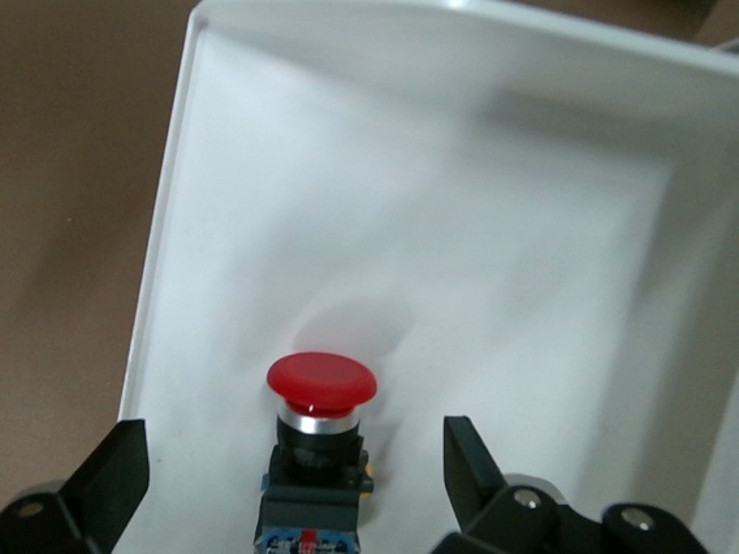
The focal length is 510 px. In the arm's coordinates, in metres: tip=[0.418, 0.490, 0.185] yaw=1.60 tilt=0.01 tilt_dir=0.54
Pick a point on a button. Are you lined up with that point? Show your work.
Button: at (319, 438)
Spot straight below the gripper: (295, 423)
Gap right in the picture ≈ 0.008 m
Gap up in the picture ≈ -0.005 m
Picture right, in the arm's axes = (cos(yaw), sin(yaw)) = (cos(1.60), sin(1.60)) = (-0.029, 1.000)
Picture up, in the arm's axes = (-sin(yaw), cos(yaw)) = (-1.000, -0.029)
Move = gap right × picture right + gap up × picture up = 0.008 × (-0.029, 1.000) + (-0.005) × (-1.000, -0.029) = (0.005, 0.008) m
Target = tip + move = (0.418, 0.490) + (0.005, 0.008) = (0.423, 0.498) m
Distance to move = √(0.005² + 0.008²) = 0.009 m
Lined up (within 0.02 m)? 0.009 < 0.02, so yes
